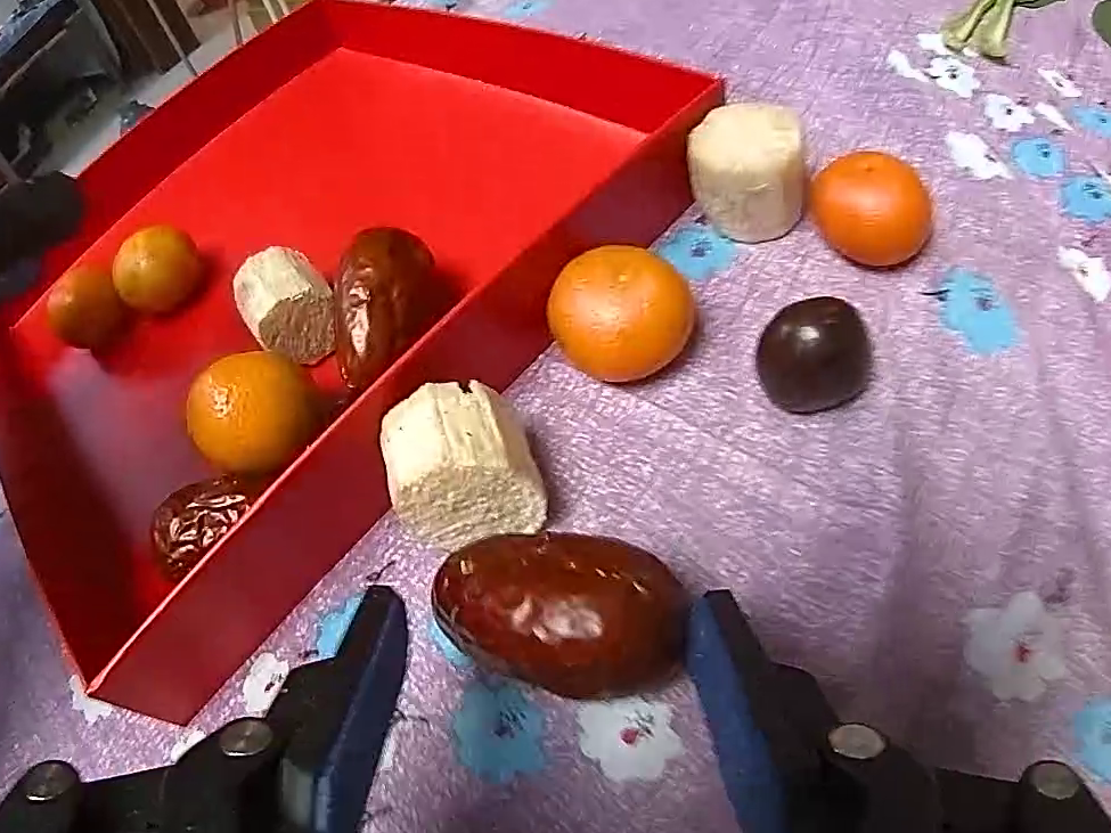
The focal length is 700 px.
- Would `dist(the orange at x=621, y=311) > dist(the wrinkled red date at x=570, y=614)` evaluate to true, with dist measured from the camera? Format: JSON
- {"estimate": "yes"}
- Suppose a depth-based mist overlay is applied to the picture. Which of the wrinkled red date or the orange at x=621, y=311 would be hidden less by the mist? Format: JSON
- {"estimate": "the wrinkled red date"}
